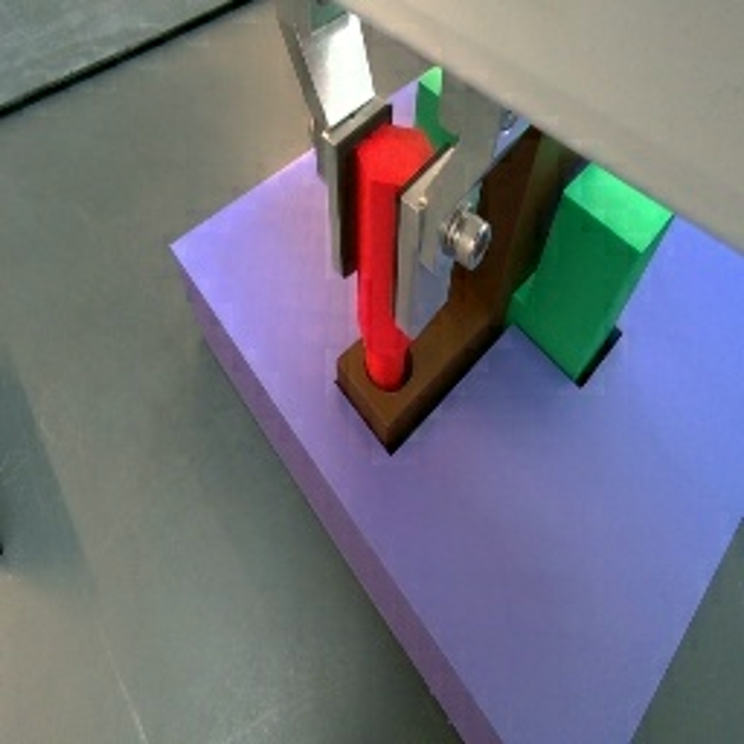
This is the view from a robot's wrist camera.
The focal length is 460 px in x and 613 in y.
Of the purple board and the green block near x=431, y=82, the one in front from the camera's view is the purple board.
